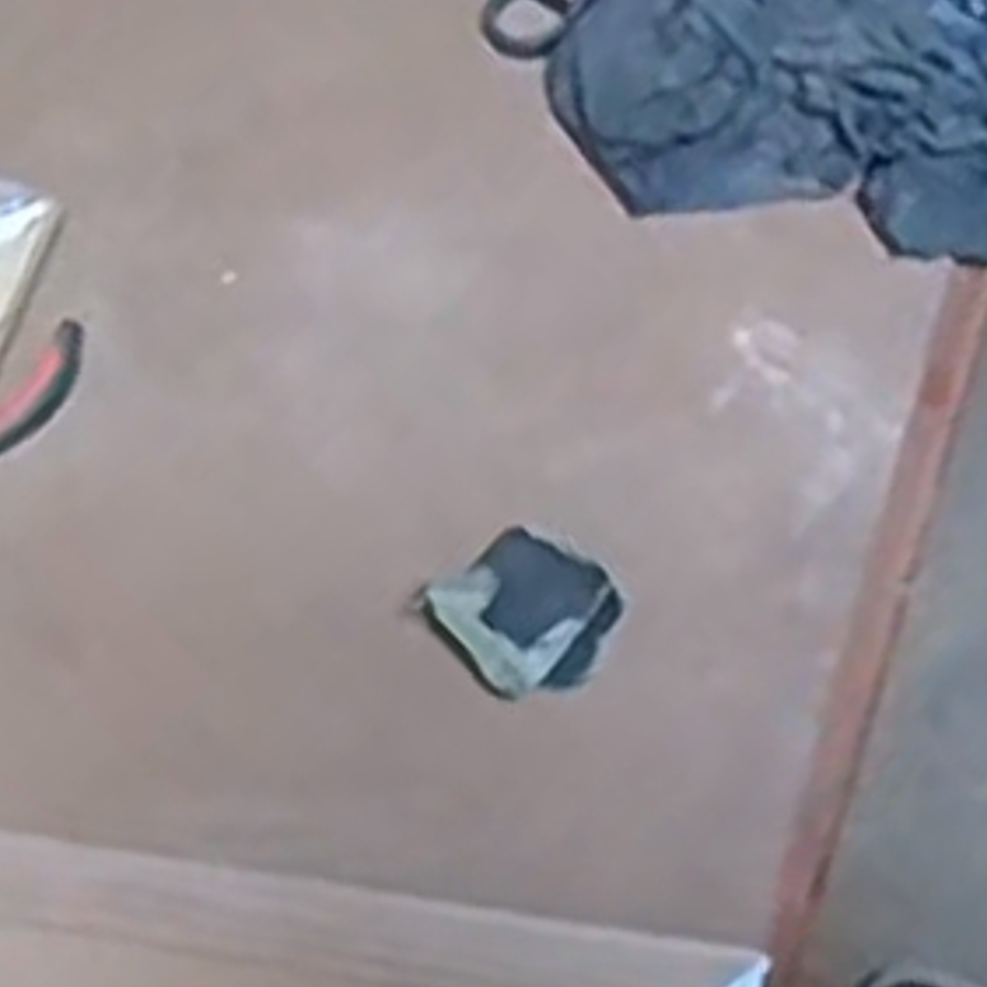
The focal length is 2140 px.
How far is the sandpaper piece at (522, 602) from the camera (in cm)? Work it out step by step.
Edge pixels: (478, 554), (587, 678)
Physical size ≈ 5.6 cm
Size in the image = √((587 - 478)² + (678 - 554)²) = 165 px
Distance from the camera = focal length · physical size / size in the image = 2140 · 5.6 / 165 = 72.6 cm
